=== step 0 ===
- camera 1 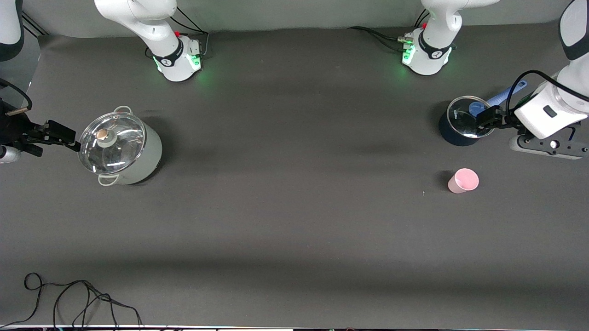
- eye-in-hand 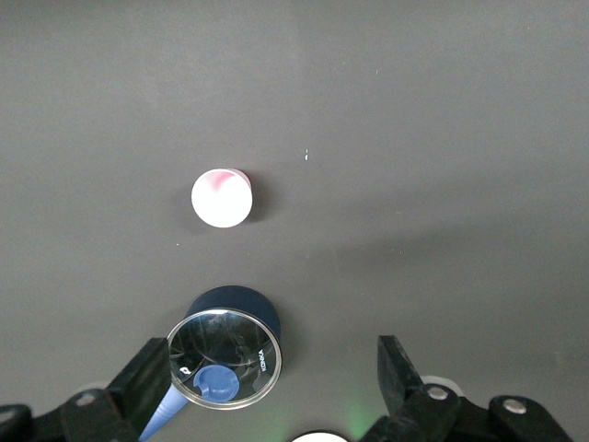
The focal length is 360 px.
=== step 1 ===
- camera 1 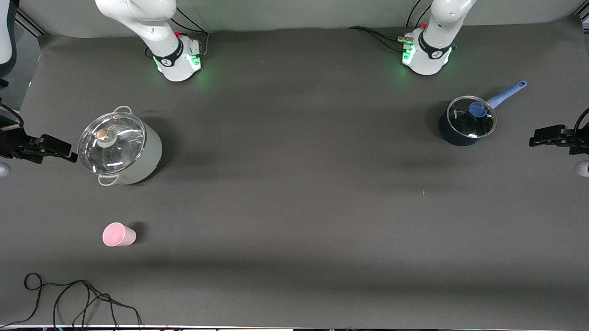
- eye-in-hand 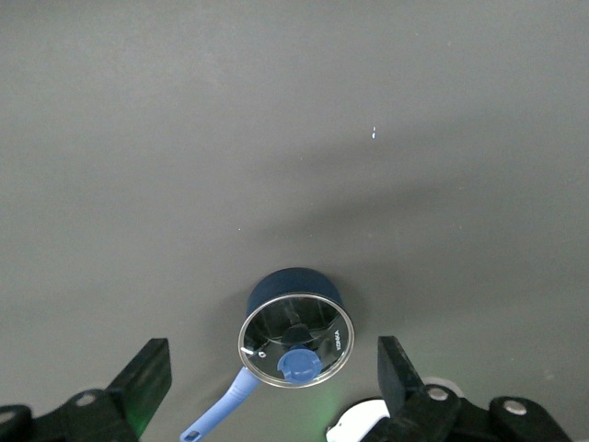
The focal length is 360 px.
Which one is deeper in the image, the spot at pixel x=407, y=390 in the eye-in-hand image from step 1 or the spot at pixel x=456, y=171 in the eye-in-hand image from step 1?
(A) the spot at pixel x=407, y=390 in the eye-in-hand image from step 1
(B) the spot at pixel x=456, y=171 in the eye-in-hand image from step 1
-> (B)
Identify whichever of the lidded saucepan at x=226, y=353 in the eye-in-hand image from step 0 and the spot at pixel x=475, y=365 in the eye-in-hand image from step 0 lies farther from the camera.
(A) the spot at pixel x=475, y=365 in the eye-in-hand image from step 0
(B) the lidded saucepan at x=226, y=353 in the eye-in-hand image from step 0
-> (A)
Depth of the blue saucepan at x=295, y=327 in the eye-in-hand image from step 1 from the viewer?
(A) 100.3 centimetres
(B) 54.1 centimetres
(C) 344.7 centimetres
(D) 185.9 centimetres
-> (B)
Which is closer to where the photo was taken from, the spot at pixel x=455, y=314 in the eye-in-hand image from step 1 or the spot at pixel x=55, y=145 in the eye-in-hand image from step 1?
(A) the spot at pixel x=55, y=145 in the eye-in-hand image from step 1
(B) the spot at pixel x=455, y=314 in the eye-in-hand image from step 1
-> (A)
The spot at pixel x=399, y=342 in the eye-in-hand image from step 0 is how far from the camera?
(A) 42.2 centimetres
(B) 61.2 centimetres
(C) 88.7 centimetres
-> (B)
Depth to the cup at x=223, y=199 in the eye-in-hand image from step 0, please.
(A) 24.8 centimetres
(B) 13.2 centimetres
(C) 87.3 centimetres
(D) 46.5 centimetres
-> (D)
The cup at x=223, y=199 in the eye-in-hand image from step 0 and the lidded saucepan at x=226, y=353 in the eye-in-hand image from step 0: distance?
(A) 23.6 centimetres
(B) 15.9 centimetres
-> (A)
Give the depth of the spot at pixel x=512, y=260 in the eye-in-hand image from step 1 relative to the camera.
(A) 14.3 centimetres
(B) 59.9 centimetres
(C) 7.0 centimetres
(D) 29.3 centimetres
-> (B)
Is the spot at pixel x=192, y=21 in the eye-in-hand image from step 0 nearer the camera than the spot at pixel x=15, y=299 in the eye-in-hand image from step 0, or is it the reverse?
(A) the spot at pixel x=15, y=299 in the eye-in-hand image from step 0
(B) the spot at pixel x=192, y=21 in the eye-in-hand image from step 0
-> (B)
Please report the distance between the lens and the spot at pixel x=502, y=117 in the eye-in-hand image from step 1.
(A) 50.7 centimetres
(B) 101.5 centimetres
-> (A)
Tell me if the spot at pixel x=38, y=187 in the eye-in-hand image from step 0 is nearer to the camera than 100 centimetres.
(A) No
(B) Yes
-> (B)
